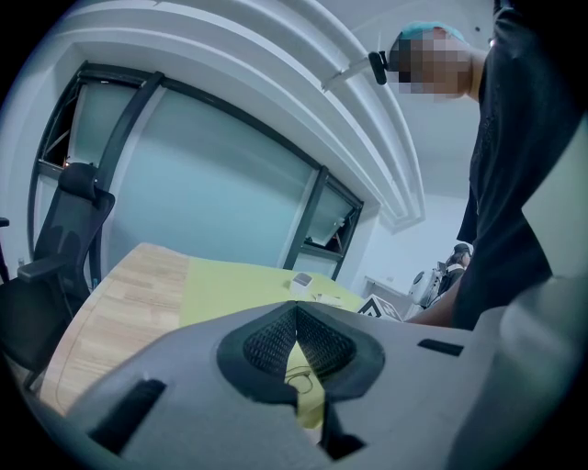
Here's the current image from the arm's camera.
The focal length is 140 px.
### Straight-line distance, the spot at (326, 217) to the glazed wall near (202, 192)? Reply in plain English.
The segment joining the spot at (326, 217) and the glazed wall near (202, 192) has a length of 1.475 metres.

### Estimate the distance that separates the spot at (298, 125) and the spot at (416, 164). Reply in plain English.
Measured point to point, the spot at (298, 125) and the spot at (416, 164) are 1.121 metres apart.

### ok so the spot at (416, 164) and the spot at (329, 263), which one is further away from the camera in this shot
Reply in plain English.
For the spot at (416, 164) versus the spot at (329, 263), the deeper object is the spot at (329, 263).

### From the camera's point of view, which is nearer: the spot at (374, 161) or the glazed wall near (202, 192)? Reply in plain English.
Comparing the spot at (374, 161) with the glazed wall near (202, 192), the nearer to the camera is the glazed wall near (202, 192).

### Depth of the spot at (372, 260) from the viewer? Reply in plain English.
The distance from the camera to the spot at (372, 260) is 2.054 metres.

